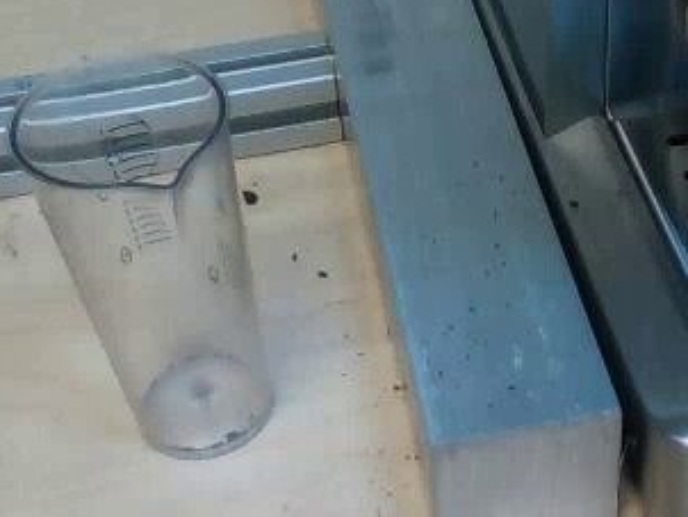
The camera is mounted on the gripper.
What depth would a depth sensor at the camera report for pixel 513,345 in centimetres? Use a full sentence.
Seen from the camera, pixel 513,345 lies at a depth of 35.9 centimeters.

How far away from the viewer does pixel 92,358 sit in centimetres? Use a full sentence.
Pixel 92,358 sits 43.9 centimeters from the camera.

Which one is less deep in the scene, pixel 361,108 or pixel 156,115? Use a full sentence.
Comparing pixel 361,108 and pixel 156,115, the smaller distance from the camera belongs to pixel 156,115.

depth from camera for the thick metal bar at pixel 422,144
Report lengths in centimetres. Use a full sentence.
Seen from the camera, the thick metal bar at pixel 422,144 lies at a depth of 42.1 centimeters.

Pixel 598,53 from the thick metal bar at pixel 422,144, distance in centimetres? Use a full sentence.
Pixel 598,53 and the thick metal bar at pixel 422,144 sit about 5.9 centimeters from each other.

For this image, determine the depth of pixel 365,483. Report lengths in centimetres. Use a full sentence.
Pixel 365,483 has a depth from the camera of 39.3 centimeters.

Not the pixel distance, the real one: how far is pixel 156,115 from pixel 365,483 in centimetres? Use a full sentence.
Pixel 365,483 lies at a distance from pixel 156,115 of about 11.7 centimeters.

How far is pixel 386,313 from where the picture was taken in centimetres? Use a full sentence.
The camera's distance to pixel 386,313 comes out to 42.1 centimeters.

